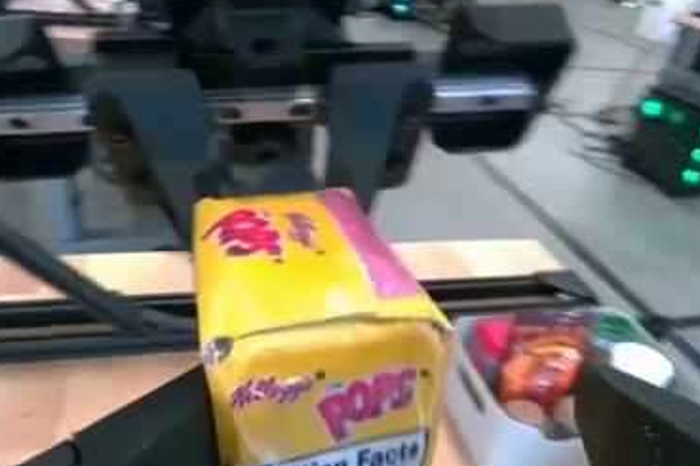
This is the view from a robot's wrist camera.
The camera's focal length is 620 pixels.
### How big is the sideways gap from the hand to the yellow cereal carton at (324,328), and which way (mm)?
Approximately 15 mm to the left.

